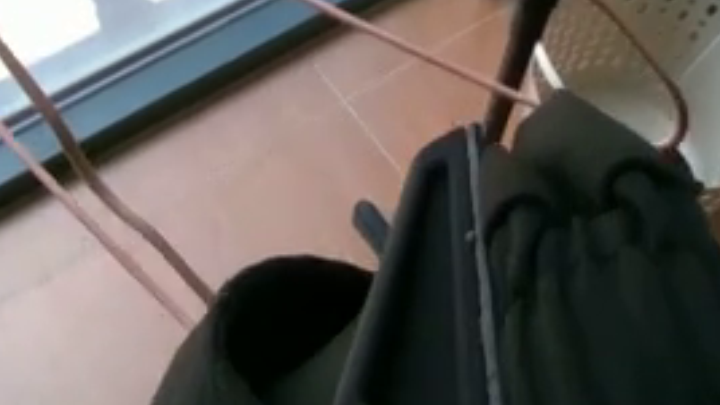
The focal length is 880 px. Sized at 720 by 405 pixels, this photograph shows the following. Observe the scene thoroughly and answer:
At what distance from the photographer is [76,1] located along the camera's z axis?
1349 mm

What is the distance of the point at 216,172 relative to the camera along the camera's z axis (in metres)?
1.437

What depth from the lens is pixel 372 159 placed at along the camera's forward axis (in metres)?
1.456

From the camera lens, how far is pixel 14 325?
1323 mm

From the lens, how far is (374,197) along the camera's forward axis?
142.6 cm

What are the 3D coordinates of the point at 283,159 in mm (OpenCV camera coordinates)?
(-121, -71, 1450)

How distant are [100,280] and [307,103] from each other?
17.22 inches

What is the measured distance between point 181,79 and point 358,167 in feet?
1.047

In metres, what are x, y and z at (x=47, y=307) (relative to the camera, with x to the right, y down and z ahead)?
(-0.456, 0.154, 1.336)

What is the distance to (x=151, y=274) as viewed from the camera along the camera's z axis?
53.38 inches

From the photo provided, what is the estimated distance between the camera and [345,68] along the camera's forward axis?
5.032 ft

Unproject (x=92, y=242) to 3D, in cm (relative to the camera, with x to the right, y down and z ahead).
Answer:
(-40.2, 6.1, 137.6)

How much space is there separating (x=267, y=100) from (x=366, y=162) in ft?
0.662

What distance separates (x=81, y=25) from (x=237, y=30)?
0.247m

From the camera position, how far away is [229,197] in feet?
4.654

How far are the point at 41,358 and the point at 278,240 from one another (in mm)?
378

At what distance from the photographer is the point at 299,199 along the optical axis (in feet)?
4.658
